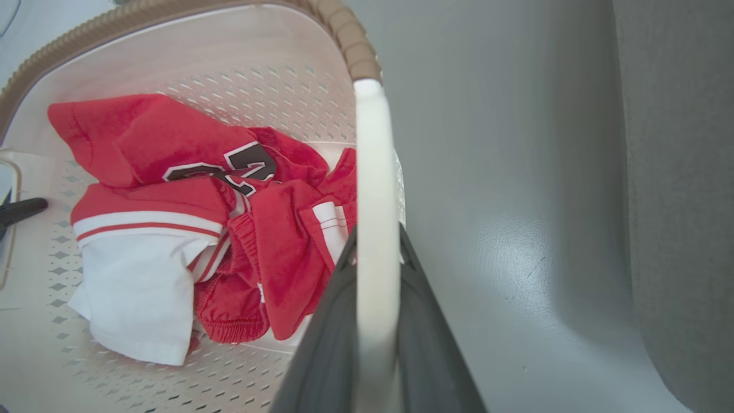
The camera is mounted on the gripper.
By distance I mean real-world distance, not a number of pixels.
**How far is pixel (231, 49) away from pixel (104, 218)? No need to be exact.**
14 cm

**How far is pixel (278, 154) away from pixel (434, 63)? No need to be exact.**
15 cm

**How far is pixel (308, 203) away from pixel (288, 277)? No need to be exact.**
5 cm

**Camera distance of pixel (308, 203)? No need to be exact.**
19 cm

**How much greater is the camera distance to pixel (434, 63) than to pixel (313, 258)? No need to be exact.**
4 cm

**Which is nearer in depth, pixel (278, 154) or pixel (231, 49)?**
Pixel (231, 49)

